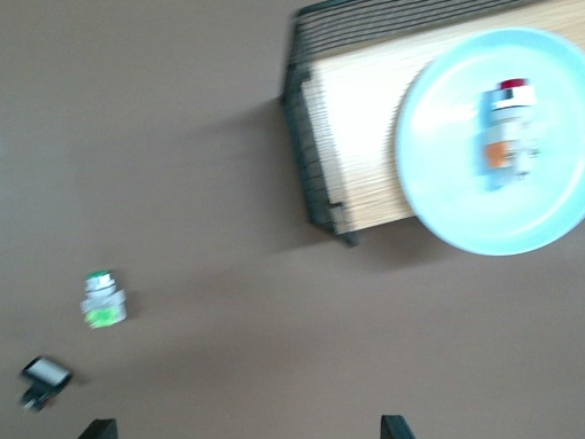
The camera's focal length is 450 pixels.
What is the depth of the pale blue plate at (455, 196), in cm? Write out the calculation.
True size ≈ 18.4 cm
Opposite edges: (507, 29), (507, 253)
Apparent size = 253 − 29 = 224 px
Depth = focal length × true size / apparent size = 450 × 18.4 / 224 = 37.0 cm
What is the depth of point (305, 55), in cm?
30.0
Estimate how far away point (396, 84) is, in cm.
37.2
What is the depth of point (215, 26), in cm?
50.7
